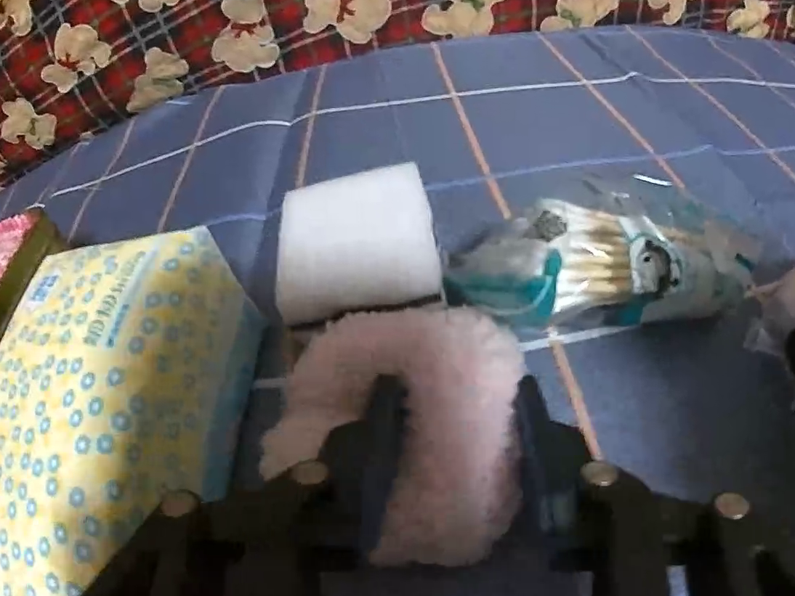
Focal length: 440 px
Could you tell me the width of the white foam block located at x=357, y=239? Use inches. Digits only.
2.1
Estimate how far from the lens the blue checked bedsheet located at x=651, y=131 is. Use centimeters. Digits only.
22.8
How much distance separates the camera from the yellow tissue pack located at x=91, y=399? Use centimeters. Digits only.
7.5
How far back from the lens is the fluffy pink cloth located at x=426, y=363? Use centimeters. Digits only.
11.2
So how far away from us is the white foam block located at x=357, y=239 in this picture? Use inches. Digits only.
5.2
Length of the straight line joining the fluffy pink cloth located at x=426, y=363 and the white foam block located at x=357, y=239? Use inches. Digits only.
1.8
